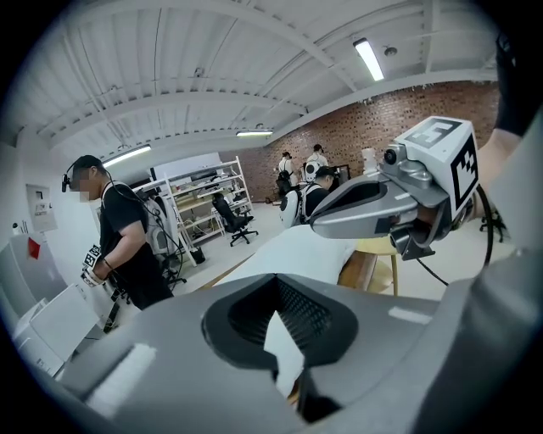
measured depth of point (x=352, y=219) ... 4.5 inches
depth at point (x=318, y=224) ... 5.4 inches
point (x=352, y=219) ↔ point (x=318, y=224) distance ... 1.4 inches
